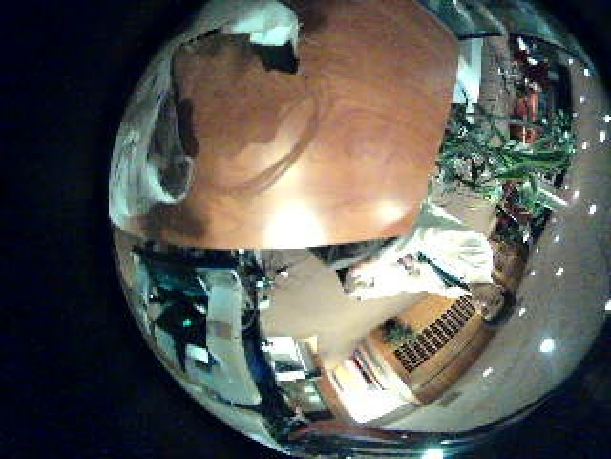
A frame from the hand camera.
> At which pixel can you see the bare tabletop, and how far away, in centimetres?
<325, 115>, 19.1 cm
